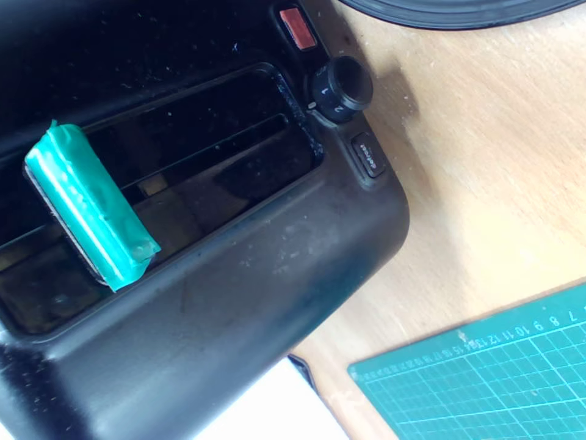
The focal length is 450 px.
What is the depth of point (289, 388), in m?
0.54
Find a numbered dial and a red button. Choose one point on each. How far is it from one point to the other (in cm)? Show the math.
Numbered dial: pixel (342, 87), depth ≈ 24.5 cm
Red button: pixel (293, 28), depth ≈ 25.4 cm
Gap across the image ≈ 4.4 cm
Depth gap = 25.4 - 24.5 = 0.9 cm
Straight-line distance = √(gap across the image² + depth gap²) = √(4.4² + 0.9²) = 4.5 cm
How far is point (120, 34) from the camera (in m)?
0.20
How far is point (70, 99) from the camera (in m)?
0.18
